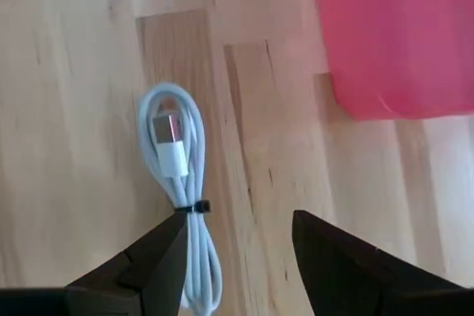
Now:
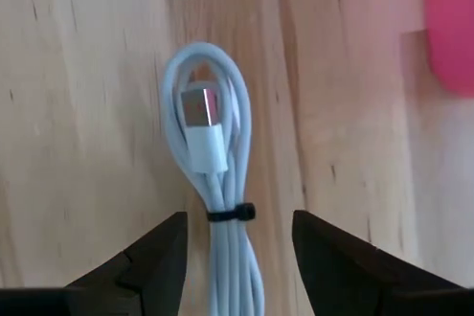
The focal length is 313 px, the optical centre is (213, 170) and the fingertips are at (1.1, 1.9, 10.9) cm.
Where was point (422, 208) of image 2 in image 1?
[339, 202]
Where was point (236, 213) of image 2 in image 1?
[196, 207]
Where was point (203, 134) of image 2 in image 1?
[169, 148]
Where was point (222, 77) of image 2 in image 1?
[183, 107]
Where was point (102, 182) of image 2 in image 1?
[91, 189]
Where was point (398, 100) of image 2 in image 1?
[315, 121]
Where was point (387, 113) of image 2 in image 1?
[307, 131]
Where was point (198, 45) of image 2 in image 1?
[165, 84]
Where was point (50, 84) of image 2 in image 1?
[49, 114]
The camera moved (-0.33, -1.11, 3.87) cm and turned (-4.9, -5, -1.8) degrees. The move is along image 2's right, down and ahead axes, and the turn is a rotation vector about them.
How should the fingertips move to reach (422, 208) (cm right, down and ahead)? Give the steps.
In image 1: (339, 202)
Lens distortion: small
Without the rotation = (339, 202) rotated by (4.9, 5, 1.8) degrees = (370, 180)
Shift in x = 370 - 422 = -52 px
Pixels from centre = 370 - 213 = 157 px
Depth = (focal length * move right - pixels from centre * move ahead) / shift = (313 * (-0.33) - 157 * 3.87) / (-52) = (-103.29 - 607.59) / (-52) = -710.88 / (-52) = 13.7 cm
Right of the camera ≈ 9.3 cm
Down from the camera ≈ 1.7 cm
From the fingertips = (right, down, depth) - fingertips = (9.3, 1.7, 13.7) - (1.1, 1.9, 10.9) = (8.2, -0.2, 2.8) cm
Between the fingers? no
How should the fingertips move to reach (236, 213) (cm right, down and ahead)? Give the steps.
In image 1: (196, 207)
Lens distortion: small
Without the rotation = (196, 207) rotated by (4.9, 5, 1.8) degrees = (223, 180)
Shift in y = 180 - 213 = -33 px
Pixels from centre = 180 - 170 = 10 px
Depth = (focal length * move down - pixels from centre * move ahead) / shift = (313 * (-1.11) - 10 * 3.87) / (-33) = (-347.43 - 38.7) / (-33) = -386.13 / (-33) = 11.7 cm
Right of the camera = (x - centre x) * depth / focal length = (236 - 213) * 11.7 / 313 = 0.9 cm
Down from the camera = (y - centre y) * depth / focal length = (213 - 170) * 11.7 / 313 = 1.6 cm
From the fingertips = (right, down, depth) - fingertips = (0.9, 1.6, 11.7) - (1.1, 1.9, 10.9) = (-0.2, -0.3, 0.8) cm
Between the fingers? maybe
